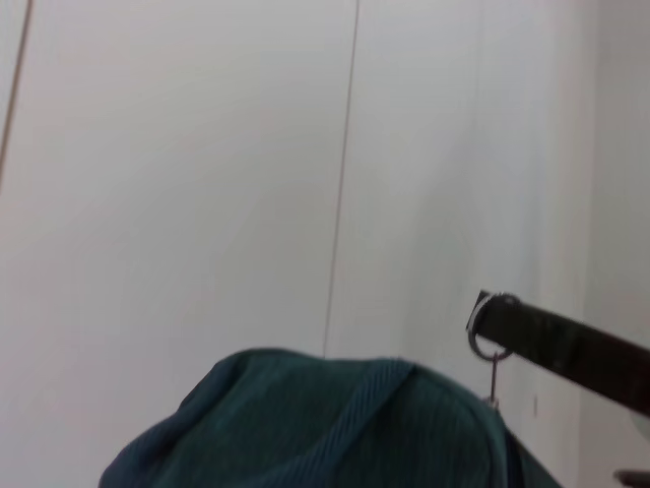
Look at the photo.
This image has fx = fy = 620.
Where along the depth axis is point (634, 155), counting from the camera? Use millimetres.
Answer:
1514 mm, roughly.
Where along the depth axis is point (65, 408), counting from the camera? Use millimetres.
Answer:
442 mm, roughly.
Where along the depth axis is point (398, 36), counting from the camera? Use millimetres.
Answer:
811 mm, roughly.
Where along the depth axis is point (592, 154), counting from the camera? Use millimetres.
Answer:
1581 mm, roughly.
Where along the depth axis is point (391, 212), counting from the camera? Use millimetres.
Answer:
797 mm, roughly.
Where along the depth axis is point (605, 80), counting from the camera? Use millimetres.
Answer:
1601 mm, roughly.
